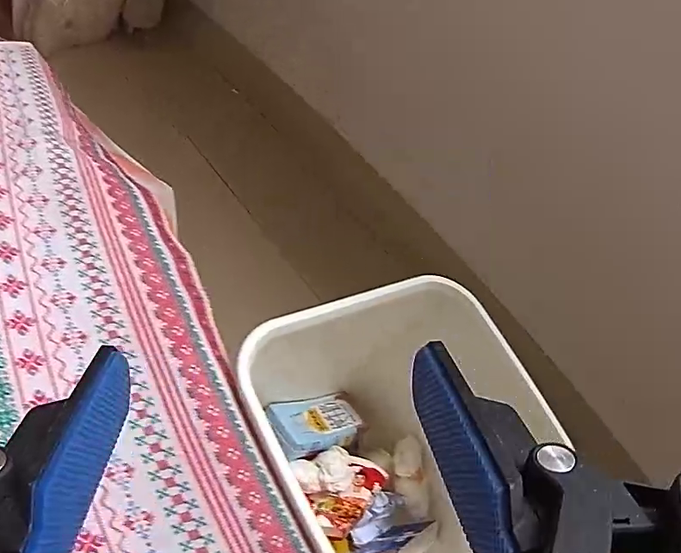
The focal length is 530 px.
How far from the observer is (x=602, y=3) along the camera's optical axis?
1.563 ft

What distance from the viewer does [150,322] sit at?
325 mm

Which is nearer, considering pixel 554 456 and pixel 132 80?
pixel 554 456

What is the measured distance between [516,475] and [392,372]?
0.436 metres

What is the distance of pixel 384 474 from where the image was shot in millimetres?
495

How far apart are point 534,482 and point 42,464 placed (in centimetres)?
7.8

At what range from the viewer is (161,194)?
1.620 ft

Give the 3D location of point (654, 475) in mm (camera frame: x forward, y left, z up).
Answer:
(612, -448, -286)

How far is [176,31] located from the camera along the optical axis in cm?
99.3

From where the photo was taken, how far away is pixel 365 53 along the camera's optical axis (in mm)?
734

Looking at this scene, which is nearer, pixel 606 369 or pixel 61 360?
pixel 61 360

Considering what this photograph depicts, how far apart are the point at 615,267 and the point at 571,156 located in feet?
0.469

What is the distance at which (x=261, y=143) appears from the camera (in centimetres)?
88.4

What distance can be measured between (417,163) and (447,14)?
8.63 inches

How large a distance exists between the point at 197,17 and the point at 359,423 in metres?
0.852

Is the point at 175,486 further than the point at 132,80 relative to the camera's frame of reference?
No

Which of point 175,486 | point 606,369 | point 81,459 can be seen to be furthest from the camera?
point 606,369

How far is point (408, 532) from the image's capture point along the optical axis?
18.72 inches

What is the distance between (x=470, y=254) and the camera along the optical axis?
2.403 ft

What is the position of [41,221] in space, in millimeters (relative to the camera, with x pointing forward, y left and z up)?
(336, 214, 37)

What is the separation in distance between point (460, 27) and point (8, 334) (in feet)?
1.998

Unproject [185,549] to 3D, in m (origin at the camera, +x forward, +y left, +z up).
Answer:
(0.251, 0.078, -0.151)

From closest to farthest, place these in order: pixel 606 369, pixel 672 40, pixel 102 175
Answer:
1. pixel 102 175
2. pixel 672 40
3. pixel 606 369
